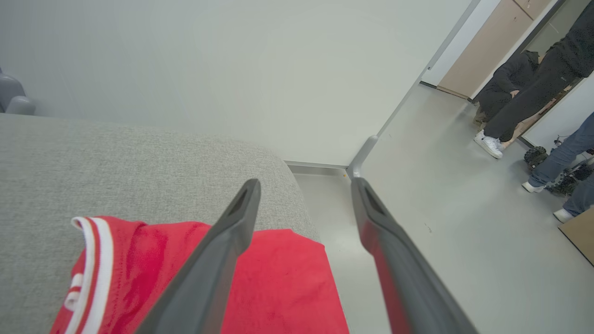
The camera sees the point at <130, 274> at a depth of 150 mm.
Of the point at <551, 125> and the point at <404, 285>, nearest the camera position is the point at <404, 285>.
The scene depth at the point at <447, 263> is 892 mm.
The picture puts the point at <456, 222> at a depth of 1118 mm.
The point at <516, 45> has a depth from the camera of 2517 mm.
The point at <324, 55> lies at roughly 571 mm from the camera.
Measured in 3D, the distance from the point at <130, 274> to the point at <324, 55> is 577 mm.
